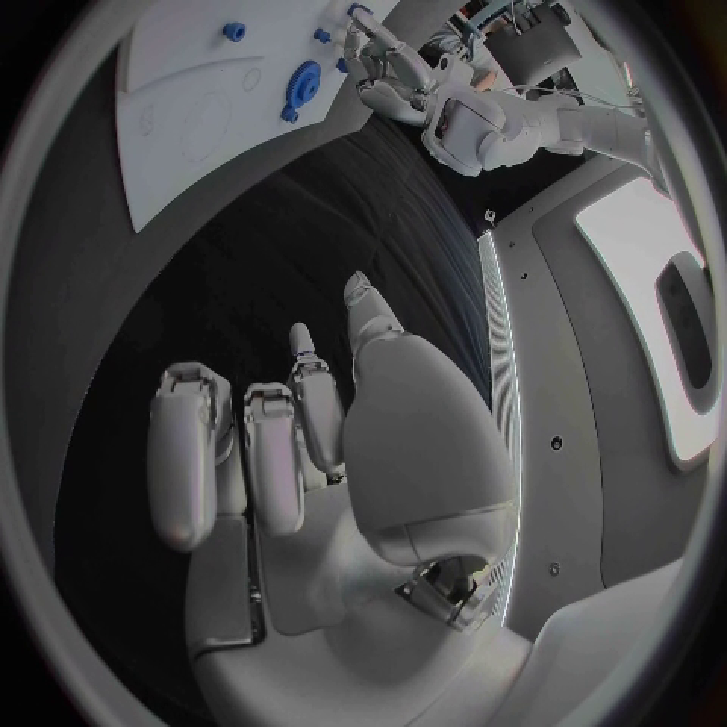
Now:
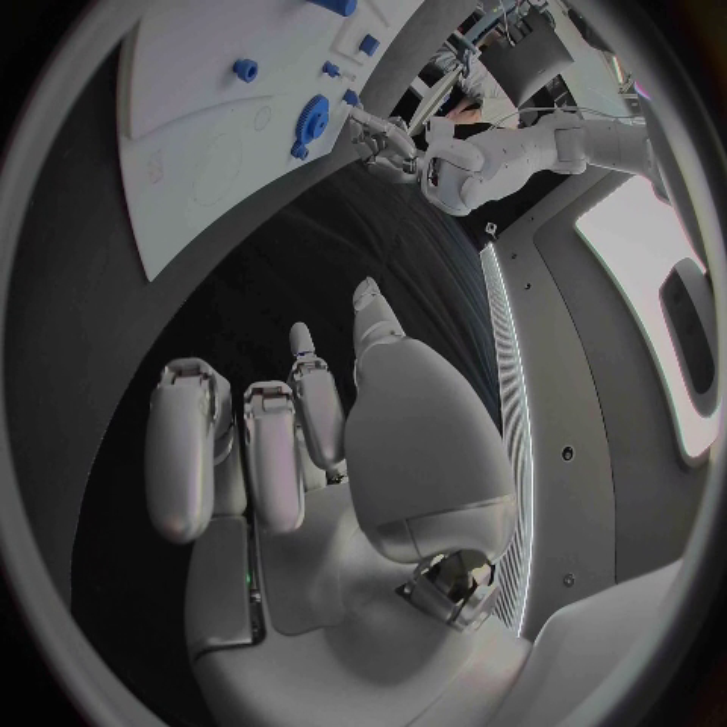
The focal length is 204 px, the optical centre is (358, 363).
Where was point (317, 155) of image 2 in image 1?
[309, 121]
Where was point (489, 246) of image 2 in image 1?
[488, 233]
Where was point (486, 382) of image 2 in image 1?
[478, 368]
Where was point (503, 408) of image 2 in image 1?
[494, 395]
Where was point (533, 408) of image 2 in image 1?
[524, 396]
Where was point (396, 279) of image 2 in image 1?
[390, 256]
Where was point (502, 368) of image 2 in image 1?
[494, 355]
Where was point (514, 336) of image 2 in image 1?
[508, 324]
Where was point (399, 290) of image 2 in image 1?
[392, 267]
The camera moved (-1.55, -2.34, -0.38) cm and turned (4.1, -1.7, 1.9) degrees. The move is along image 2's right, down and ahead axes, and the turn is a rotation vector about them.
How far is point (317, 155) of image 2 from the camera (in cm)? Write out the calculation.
In image 1: (309, 121)
Lens distortion: too large to triangulate
Estimated depth ≈ 30.0 cm
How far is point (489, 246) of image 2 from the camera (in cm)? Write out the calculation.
In image 1: (488, 233)
Lens distortion: too large to triangulate
Estimated depth ≈ 265.0 cm
